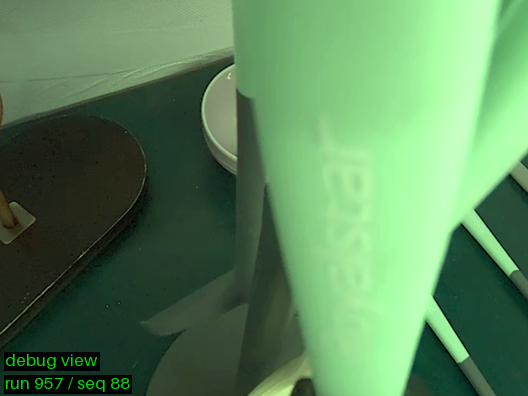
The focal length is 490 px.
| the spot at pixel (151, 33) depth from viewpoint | 48.1 cm |
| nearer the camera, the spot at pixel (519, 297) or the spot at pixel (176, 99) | the spot at pixel (519, 297) |
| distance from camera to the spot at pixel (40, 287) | 40.0 cm |
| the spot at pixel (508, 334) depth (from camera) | 40.9 cm |
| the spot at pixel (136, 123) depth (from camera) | 49.3 cm |
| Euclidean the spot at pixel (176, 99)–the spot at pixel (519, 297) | 37.3 cm |
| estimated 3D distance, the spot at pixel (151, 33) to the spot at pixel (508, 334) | 41.5 cm |
